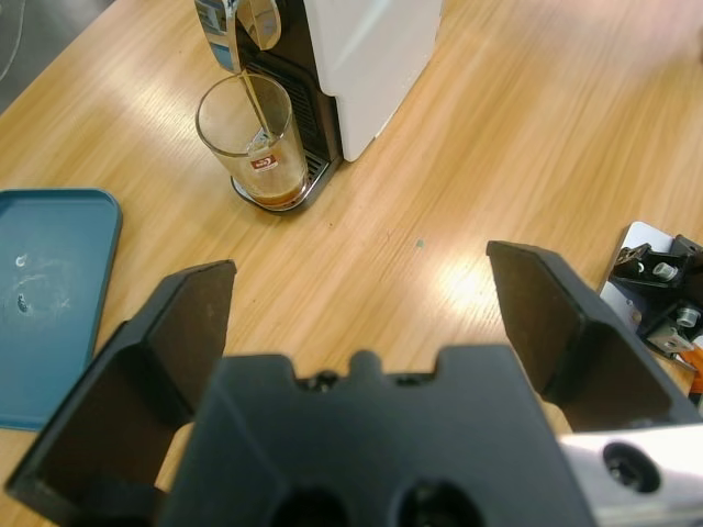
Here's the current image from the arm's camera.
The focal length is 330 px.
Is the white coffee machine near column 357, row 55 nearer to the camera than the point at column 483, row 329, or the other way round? The white coffee machine near column 357, row 55
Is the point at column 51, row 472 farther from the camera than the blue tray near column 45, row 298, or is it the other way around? The blue tray near column 45, row 298
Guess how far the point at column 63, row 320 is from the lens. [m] 0.314 m
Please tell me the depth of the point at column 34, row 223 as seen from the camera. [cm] 34.0 cm
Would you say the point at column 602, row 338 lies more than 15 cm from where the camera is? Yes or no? No
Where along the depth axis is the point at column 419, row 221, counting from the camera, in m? 0.332 m
